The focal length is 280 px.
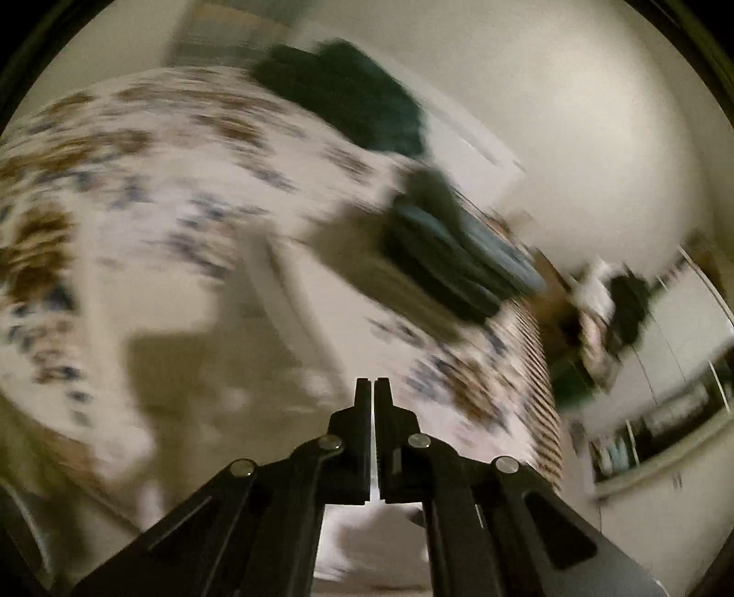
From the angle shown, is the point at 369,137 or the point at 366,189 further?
the point at 369,137

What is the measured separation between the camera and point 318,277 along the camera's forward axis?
1.513 feet

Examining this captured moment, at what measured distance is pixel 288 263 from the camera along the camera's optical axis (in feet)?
1.443

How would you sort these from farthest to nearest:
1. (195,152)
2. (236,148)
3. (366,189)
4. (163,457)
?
1. (366,189)
2. (236,148)
3. (195,152)
4. (163,457)

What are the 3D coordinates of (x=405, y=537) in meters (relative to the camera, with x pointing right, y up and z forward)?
(0.047, -0.284, 0.266)

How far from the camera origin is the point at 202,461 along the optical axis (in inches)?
8.72

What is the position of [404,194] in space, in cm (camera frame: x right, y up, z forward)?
(6.0, 19.2, 43.6)

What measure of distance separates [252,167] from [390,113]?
0.938m

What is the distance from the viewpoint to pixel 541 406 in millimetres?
670

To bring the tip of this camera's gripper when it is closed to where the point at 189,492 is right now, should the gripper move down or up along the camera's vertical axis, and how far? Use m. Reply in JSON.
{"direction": "down", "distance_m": 0.147}

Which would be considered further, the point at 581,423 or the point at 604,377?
the point at 581,423

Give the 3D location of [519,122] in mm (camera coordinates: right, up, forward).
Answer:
(1018, 1256, 1369)

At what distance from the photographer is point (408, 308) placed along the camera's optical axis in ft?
1.700

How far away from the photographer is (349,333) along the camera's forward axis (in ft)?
1.422

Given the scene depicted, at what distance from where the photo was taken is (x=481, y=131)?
1.456m

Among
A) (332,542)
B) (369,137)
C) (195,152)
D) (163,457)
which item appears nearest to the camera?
(163,457)

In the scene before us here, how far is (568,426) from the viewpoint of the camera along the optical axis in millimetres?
1940

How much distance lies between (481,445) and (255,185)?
26.55 inches

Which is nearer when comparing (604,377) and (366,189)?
(366,189)

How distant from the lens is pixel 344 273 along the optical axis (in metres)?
0.504

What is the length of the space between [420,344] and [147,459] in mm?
464

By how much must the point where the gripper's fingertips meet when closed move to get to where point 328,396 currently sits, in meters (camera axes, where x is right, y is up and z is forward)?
(-0.052, -0.078, 0.224)

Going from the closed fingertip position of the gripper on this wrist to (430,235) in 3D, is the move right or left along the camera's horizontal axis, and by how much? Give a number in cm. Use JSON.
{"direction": "right", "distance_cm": 9.7}

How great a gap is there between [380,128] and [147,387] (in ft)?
4.118

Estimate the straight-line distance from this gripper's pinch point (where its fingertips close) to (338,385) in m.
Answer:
0.255

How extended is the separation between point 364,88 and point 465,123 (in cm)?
78.4

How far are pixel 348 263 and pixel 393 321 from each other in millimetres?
138
